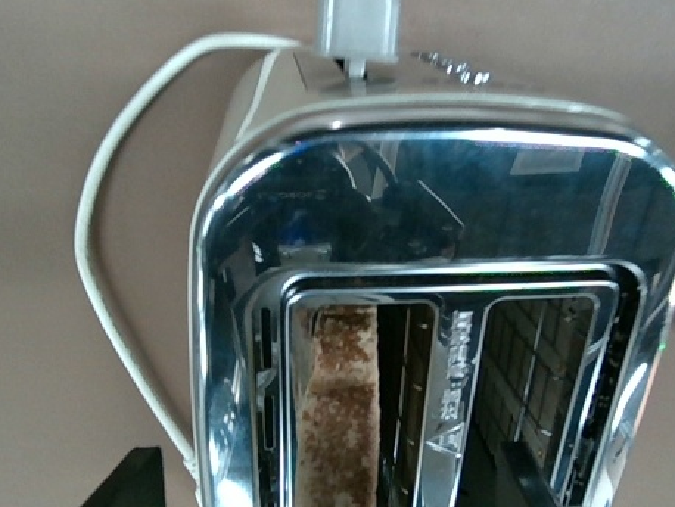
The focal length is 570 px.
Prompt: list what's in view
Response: toaster, bread slice, white cord, dark gripper tips

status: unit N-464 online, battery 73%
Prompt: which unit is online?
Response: N-464

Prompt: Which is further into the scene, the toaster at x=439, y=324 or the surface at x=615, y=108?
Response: The surface at x=615, y=108.

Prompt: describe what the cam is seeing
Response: A shiny metal toaster seen from above on a brownish surface, with a piece of browned bread in the left slot, the right slot showing no bread, and a white cord curving off to the left.

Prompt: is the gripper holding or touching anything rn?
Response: I can't tell for sure; dark tips show at the bottom edge, one of them over the right slot, but nothing is clearly gripped.

